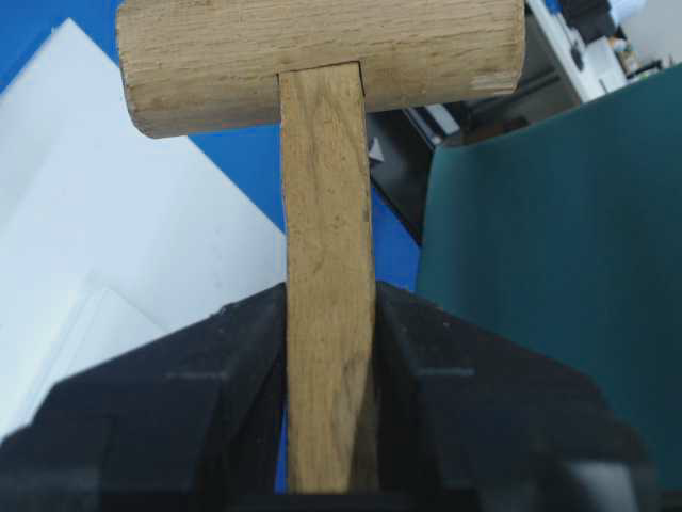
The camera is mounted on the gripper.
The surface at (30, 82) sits 37 centimetres from the camera.
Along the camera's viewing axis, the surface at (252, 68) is 15 centimetres out.
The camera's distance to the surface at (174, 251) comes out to 41 centimetres.
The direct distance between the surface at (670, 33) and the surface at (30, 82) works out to 234 centimetres.
